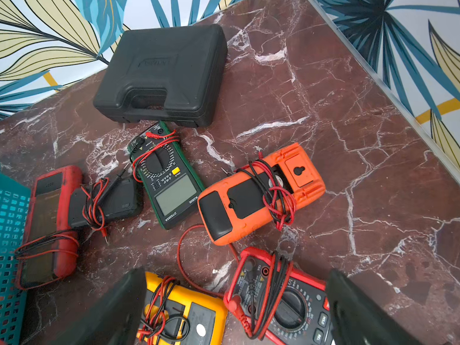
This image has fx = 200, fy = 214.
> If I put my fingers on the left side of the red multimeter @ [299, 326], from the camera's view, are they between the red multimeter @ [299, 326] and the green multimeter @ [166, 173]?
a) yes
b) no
a
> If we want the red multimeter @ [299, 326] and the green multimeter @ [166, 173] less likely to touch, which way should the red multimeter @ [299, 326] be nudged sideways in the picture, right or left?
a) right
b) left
a
